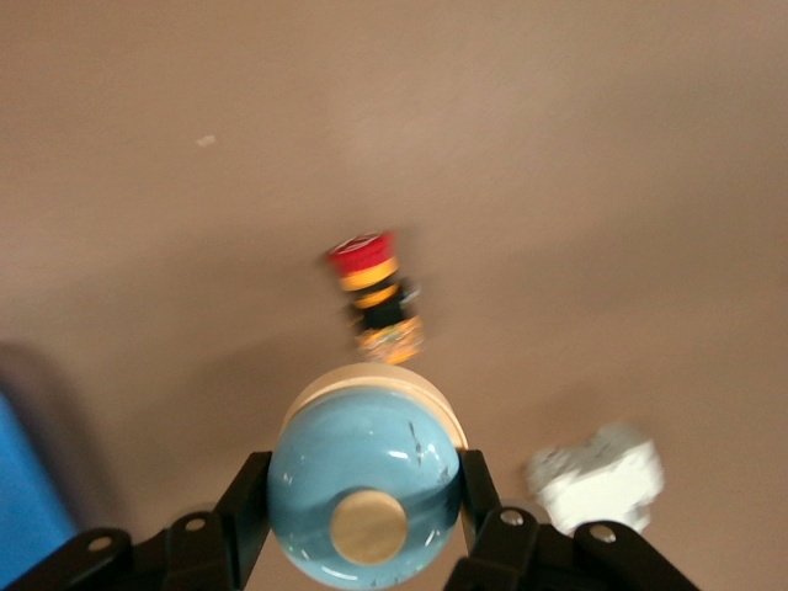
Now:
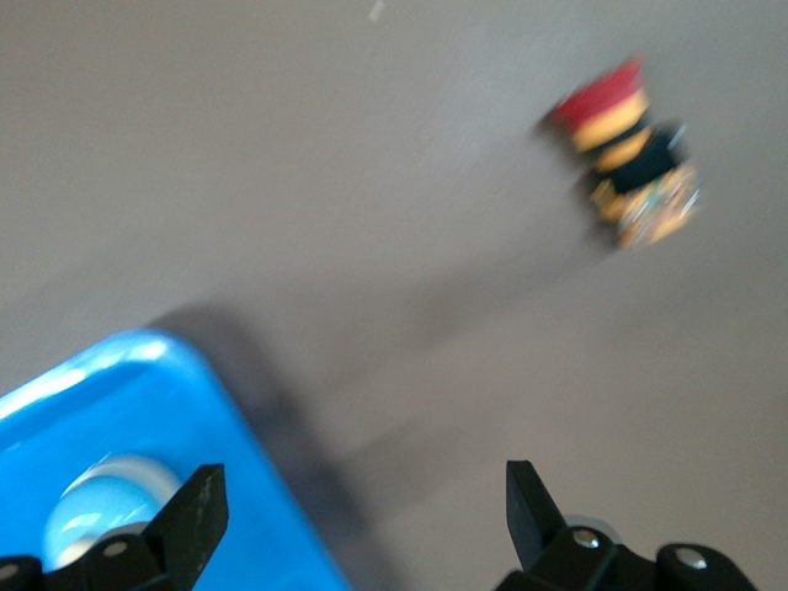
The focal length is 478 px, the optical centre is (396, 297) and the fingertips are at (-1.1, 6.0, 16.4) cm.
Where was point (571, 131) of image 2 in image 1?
[338, 275]
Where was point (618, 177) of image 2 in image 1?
[367, 315]
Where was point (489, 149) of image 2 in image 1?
[277, 270]
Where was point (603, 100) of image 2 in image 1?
[362, 260]
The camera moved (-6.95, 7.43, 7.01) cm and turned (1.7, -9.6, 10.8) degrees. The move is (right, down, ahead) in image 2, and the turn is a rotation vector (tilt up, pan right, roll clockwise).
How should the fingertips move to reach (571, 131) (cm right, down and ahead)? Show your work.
Match in image 1: (338, 275)
Lens distortion: small
With the camera's turn undone = (338, 275) rotated by (-1.7, 9.6, -10.8) degrees = (416, 293)
Shift in y = 293 - 131 = 162 px
Pixels from centre = 293 - 297 = -4 px
Depth = (focal length · move down - pixels from centre · move ahead) / shift = (478 · 7.43 - (-4) · 7.01) / 162 = (3551.54 - (-28.04)) / 162 = 3579.58 / 162 = 22.1 cm
Right of the camera ≈ 8.2 cm
Down from the camera ≈ -7.8 cm
Offset = (right, down, depth) - fingertips = (8.2, -7.8, 22.1) - (-1.1, 6.0, 16.4) = (9.3, -13.8, 5.7) cm
Between the fingers? no
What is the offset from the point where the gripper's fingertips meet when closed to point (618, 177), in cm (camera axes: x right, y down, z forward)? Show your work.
Match in image 1: (367, 315)
Lens distortion: small
With the camera's turn undone = (367, 315) rotated by (-1.7, 9.6, -10.8) degrees = (452, 327)
Shift in x = 452 - 618 = -166 px
Pixels from centre = 452 - 396 = 56 px
Depth = (focal length · move right - pixels from centre · move ahead) / shift = (478 · (-6.95) - 56 · 7.01) / (-166) = (-3322.1 - 392.56) / (-166) = -3714.66 / (-166) = 22.4 cm
Right of the camera = (x - centre x) · depth / focal length = (618 - 396) · 22.4 / 478 = 10.4 cm
Down from the camera = (y - centre y) · depth / focal length = (177 - 297) · 22.4 / 478 = -5.6 cm
Offset = (right, down, depth) - fingertips = (10.4, -5.6, 22.4) - (-1.1, 6.0, 16.4) = (11.5, -11.6, 6.0) cm
Between the fingers? no
